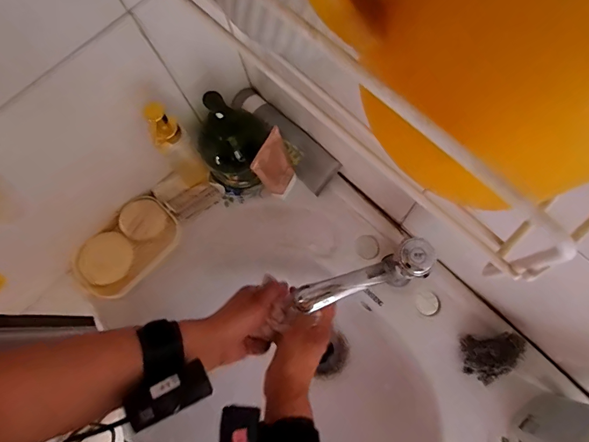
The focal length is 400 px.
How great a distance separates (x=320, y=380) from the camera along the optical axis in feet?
1.97

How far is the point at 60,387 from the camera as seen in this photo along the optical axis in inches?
14.32

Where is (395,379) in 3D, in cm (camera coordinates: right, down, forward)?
(13.1, 20.4, 51.3)

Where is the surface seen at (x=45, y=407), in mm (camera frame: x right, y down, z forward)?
(-200, 150, 353)

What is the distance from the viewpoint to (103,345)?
0.39 m

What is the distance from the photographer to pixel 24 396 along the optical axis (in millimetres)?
349

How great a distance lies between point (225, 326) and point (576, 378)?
0.40 metres

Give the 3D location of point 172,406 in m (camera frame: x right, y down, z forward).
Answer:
(-0.105, 0.162, 0.371)

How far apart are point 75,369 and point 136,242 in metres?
0.20

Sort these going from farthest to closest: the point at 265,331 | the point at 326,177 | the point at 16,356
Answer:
1. the point at 326,177
2. the point at 265,331
3. the point at 16,356

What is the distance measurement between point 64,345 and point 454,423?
42.7cm

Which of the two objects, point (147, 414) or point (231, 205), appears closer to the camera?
point (147, 414)

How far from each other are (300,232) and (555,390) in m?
0.36

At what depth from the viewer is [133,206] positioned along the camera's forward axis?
0.54 meters

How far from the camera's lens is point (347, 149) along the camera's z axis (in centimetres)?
49.5

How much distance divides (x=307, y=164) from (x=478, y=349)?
0.31 m

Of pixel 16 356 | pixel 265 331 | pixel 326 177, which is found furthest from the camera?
pixel 326 177

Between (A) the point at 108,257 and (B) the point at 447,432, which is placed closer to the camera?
(B) the point at 447,432

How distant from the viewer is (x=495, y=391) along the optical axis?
1.555 ft

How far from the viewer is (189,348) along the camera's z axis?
414mm

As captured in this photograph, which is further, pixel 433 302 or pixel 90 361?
pixel 433 302

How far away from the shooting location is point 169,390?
0.37 m

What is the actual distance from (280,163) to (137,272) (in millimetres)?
226
